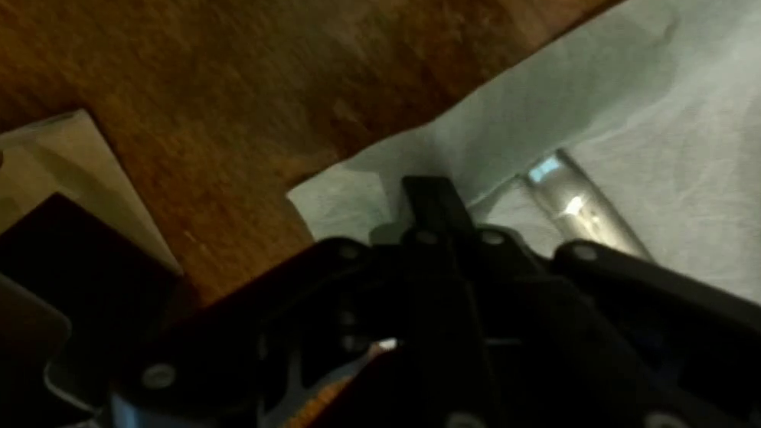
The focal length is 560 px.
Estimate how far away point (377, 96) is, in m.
0.17
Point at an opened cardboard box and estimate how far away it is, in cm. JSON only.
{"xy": [87, 183], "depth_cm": 19.1}
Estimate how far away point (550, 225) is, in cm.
17.5
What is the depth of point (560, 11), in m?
0.15
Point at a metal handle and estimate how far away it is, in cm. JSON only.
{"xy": [586, 206], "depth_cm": 16.9}
